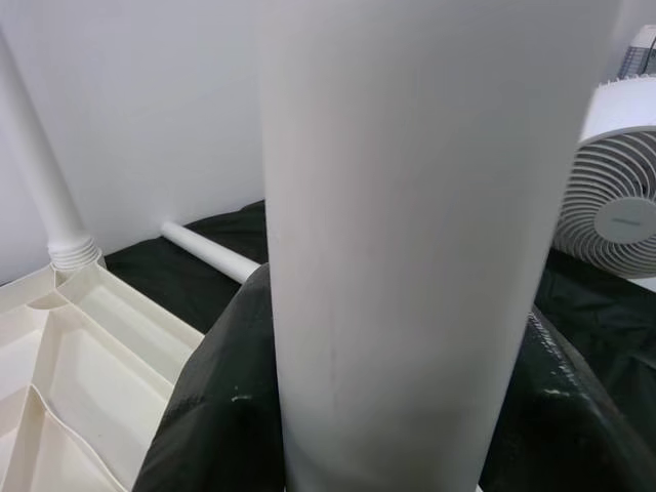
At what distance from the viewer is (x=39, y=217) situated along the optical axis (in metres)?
0.458

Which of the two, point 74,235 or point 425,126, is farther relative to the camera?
point 74,235

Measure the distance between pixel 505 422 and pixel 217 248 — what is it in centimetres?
49.5

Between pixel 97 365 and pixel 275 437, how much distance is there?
0.393 meters

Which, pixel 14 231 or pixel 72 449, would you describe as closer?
pixel 72 449

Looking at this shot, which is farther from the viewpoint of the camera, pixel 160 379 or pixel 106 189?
pixel 106 189

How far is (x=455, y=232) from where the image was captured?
0.052 metres

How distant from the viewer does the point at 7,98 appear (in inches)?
16.14

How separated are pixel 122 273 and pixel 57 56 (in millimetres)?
248

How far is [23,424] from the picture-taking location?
1.080ft

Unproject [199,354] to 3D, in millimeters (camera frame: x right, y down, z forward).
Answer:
(-21, 17, 65)

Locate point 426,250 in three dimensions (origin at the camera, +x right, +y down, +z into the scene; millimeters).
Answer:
(12, 1, 53)

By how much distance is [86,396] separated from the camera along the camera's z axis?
35.5 centimetres

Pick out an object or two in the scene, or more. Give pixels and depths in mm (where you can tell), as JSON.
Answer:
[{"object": "white fan", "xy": [615, 183]}, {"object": "leg", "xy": [410, 255], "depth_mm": 53}]

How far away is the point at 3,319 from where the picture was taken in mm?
413

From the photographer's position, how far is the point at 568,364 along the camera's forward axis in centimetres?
6.2

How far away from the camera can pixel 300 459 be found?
61 mm

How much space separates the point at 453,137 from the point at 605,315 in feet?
1.761
